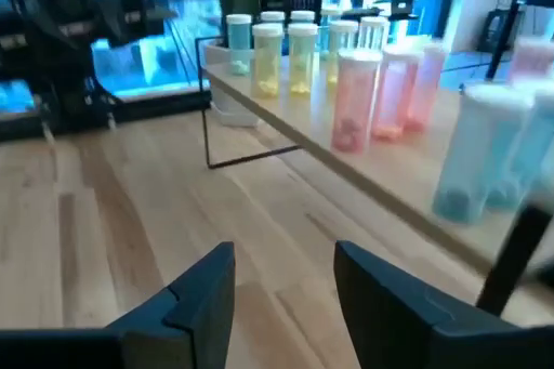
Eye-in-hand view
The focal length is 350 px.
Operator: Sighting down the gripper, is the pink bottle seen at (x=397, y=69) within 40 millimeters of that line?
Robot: No
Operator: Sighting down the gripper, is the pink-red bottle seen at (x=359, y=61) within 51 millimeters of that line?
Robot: No
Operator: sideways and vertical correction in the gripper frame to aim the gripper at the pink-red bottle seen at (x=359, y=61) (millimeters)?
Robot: 49 millimeters right, 57 millimeters up
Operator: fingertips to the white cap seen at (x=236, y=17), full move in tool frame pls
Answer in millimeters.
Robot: 33 millimeters left, 101 millimeters up, 318 millimeters forward
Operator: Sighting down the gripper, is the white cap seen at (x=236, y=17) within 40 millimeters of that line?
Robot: No
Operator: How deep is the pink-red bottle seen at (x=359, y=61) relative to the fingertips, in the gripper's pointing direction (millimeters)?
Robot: Roughly 121 millimeters
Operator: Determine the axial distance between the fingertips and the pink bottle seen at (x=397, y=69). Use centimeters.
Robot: Roughly 14.1 centimeters
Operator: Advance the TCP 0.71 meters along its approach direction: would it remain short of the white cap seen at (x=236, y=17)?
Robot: No
